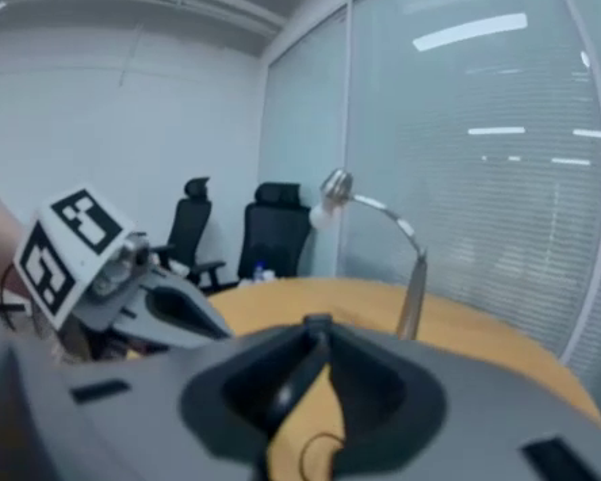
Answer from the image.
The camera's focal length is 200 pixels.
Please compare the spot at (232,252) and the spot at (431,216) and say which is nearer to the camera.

spot at (431,216)

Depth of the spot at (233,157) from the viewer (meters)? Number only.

1.87

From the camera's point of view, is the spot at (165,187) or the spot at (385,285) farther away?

spot at (165,187)

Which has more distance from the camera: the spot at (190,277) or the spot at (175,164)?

spot at (175,164)

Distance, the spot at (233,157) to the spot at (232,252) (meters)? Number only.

0.94

